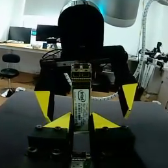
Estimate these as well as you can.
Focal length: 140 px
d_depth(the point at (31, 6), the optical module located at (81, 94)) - 248 centimeters
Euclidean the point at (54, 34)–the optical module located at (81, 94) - 274 centimeters
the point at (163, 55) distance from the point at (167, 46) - 121 centimeters
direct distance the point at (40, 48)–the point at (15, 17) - 125 centimeters
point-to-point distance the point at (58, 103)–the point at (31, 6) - 294 centimeters
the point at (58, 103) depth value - 54 centimeters
